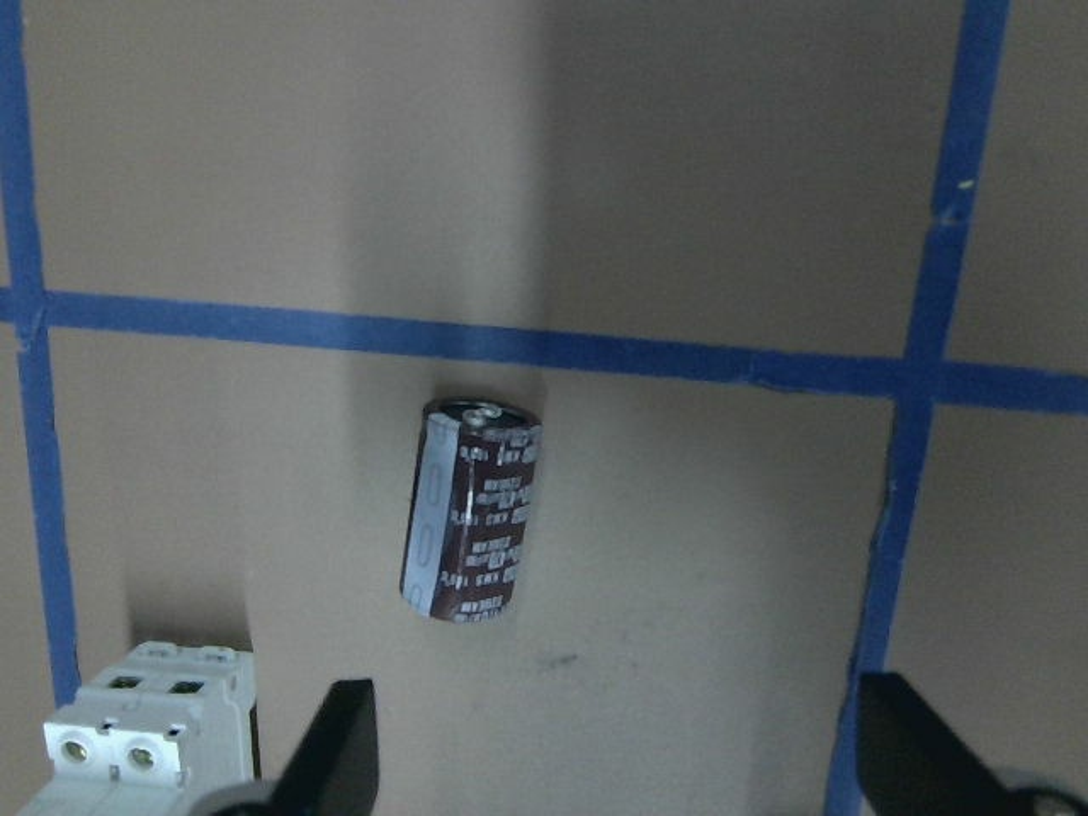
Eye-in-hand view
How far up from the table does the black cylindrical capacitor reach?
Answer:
around 3.0 centimeters
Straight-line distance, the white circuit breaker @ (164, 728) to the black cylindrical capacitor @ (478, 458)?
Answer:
around 10.8 centimeters
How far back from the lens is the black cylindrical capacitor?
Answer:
around 18.4 centimeters
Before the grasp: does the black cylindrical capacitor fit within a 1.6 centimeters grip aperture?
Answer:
no
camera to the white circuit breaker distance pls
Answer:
around 19.9 centimeters
